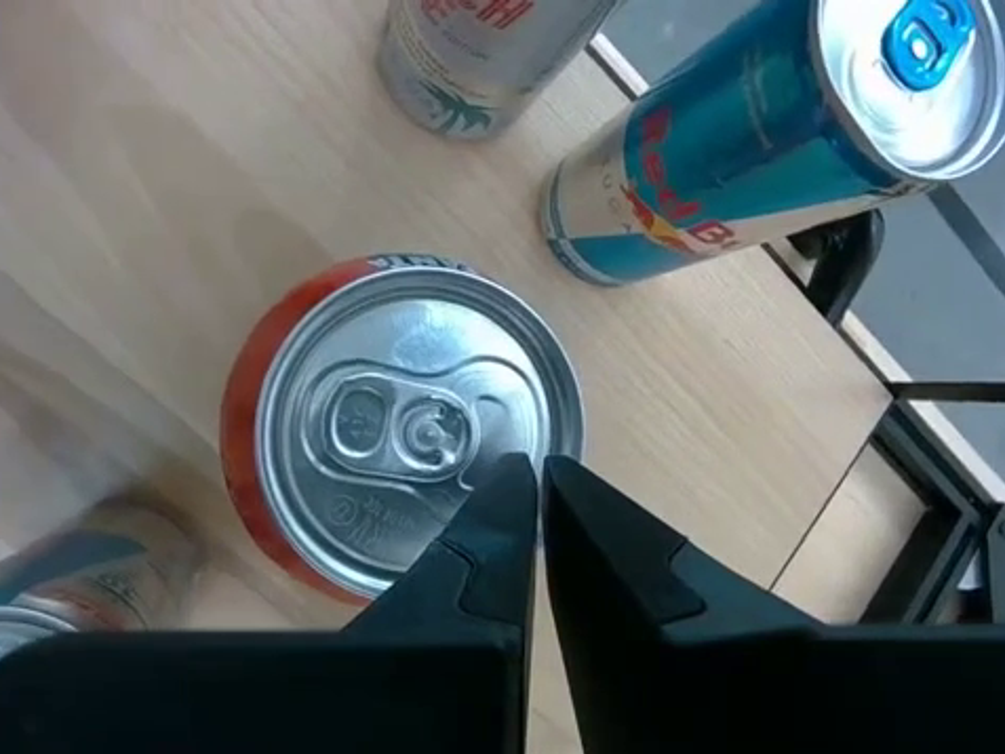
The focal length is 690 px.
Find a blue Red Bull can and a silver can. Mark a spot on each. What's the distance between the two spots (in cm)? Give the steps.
Blue Red Bull can: pixel (839, 106), depth ≈ 12.3 cm
Silver can: pixel (403, 378), depth ≈ 12.4 cm
Difference across the image ≈ 9.3 cm
Depth difference = 12.4 - 12.3 = 0.1 cm
Total distance = sqrt(difference across the image^2 + depth difference^2) = sqrt(9.3^2 + 0.1^2) = 9.3 cm
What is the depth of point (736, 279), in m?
0.275
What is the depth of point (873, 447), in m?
0.346
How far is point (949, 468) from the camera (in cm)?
33.7
